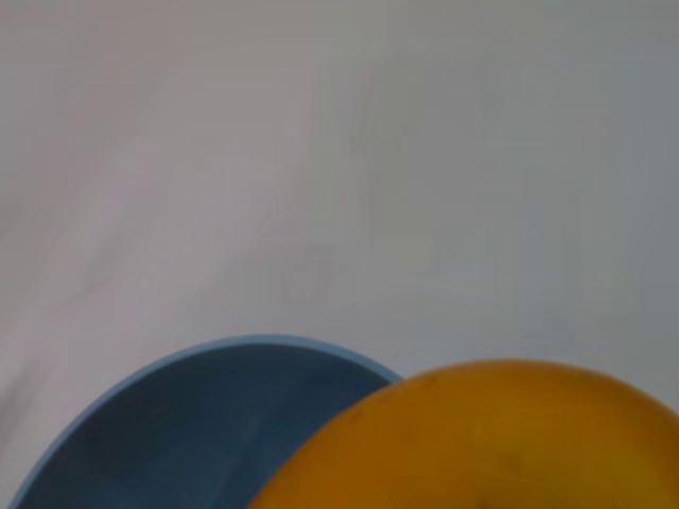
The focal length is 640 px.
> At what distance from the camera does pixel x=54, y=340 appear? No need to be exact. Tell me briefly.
Roughly 35cm.
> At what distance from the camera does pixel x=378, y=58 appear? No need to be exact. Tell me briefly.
Roughly 38cm.
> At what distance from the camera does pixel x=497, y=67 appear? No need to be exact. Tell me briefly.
Roughly 36cm.
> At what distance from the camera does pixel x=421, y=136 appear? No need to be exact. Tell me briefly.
Roughly 35cm.
